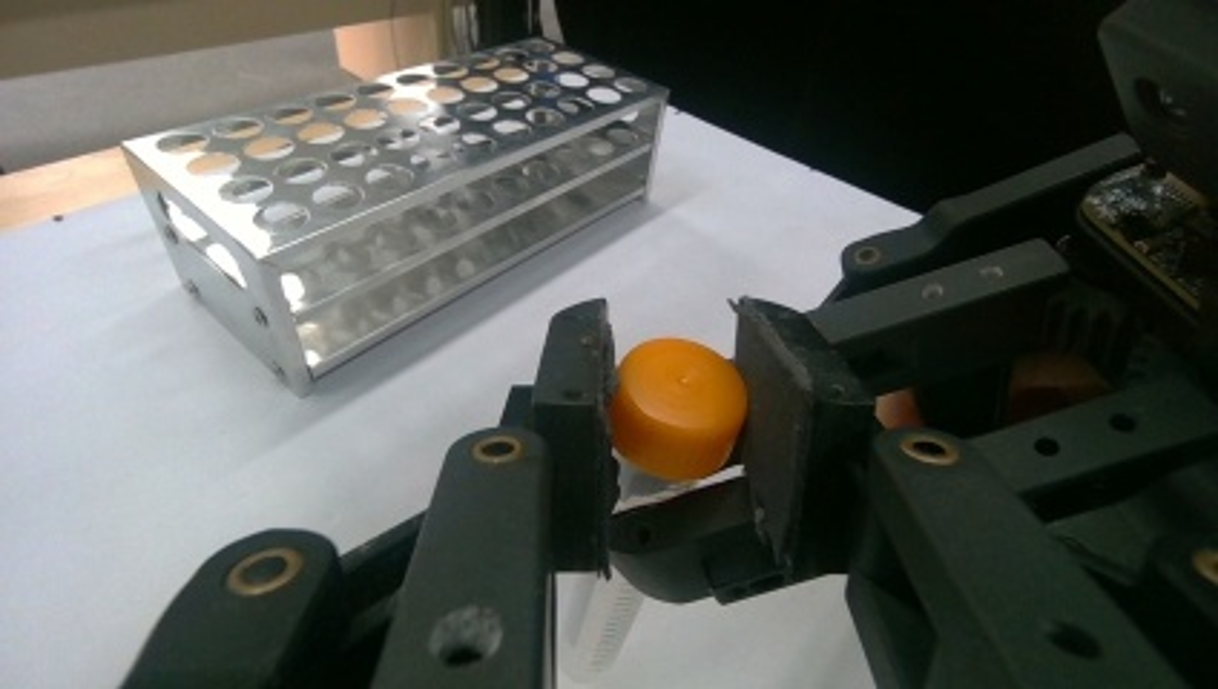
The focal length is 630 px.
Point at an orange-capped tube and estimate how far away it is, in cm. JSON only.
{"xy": [679, 406], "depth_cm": 8.9}
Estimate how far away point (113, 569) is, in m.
0.20
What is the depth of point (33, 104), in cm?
172.5
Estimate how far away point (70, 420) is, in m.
0.24
